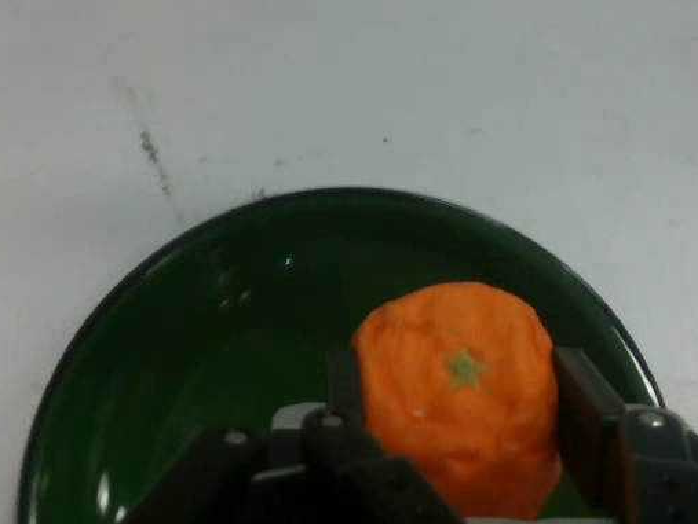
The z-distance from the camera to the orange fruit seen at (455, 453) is 15.6 cm.
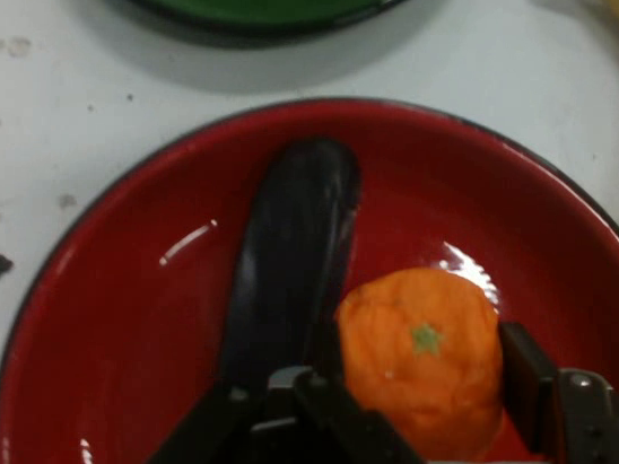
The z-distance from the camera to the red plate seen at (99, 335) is 27.0 cm.
